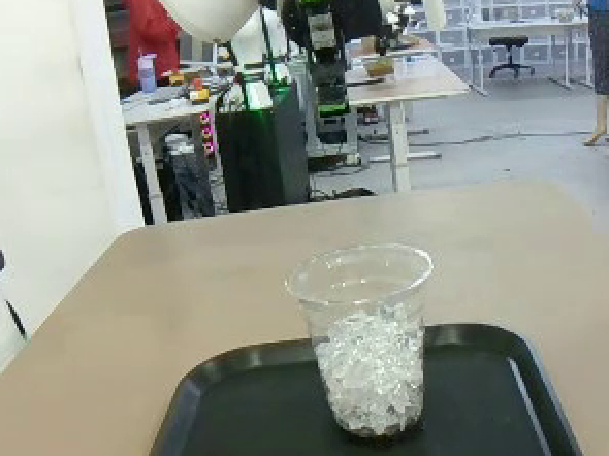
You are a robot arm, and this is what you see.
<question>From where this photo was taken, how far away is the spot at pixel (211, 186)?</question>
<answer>Somewhere near 399.0 centimetres.</answer>
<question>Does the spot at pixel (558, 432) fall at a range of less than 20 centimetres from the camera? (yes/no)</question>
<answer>No</answer>
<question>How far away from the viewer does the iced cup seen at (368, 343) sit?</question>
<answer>Roughly 42.3 centimetres from the viewpoint.</answer>
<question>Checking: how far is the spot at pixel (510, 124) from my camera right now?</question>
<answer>It's 535.4 centimetres away.</answer>
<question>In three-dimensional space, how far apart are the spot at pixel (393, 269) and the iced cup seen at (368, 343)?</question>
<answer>Approximately 5.6 centimetres.</answer>
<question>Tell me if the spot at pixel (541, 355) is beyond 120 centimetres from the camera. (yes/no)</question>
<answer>No</answer>
